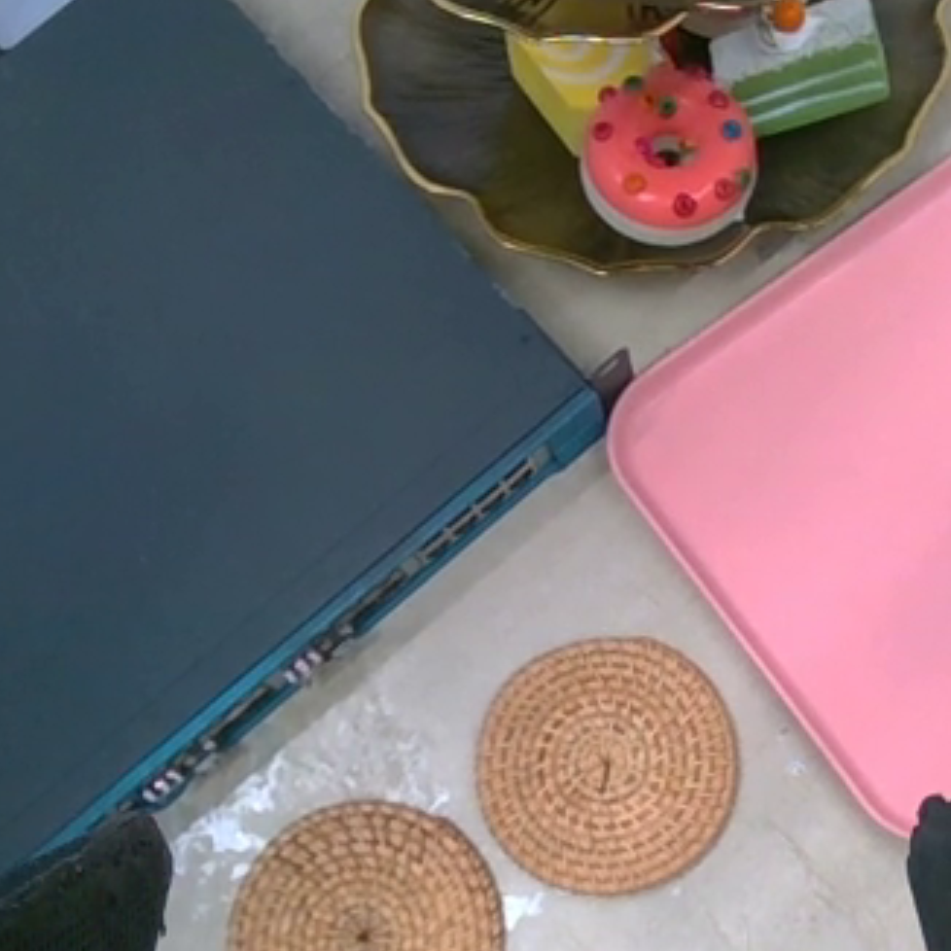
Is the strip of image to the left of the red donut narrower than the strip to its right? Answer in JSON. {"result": "no"}
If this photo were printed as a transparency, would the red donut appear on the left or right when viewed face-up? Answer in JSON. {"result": "right"}
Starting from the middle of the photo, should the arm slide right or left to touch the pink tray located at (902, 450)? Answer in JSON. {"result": "right"}
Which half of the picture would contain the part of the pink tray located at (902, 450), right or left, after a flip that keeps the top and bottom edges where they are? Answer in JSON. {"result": "left"}
